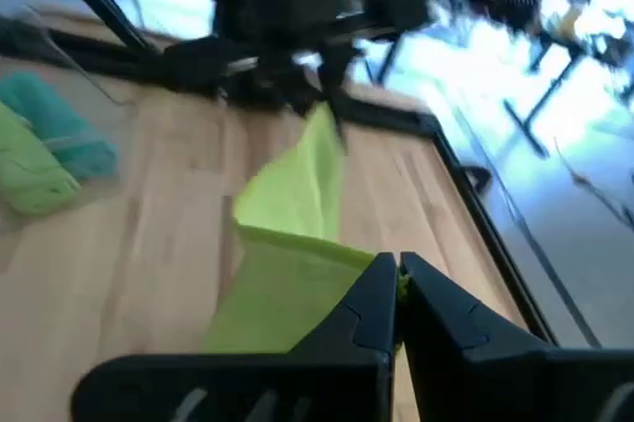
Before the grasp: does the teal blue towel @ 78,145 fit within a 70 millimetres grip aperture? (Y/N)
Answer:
Y
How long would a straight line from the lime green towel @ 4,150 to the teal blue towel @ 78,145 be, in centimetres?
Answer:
6.1 centimetres
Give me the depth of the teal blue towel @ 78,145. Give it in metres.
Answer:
0.429 metres
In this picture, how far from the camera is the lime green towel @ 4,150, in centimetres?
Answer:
38.6 centimetres
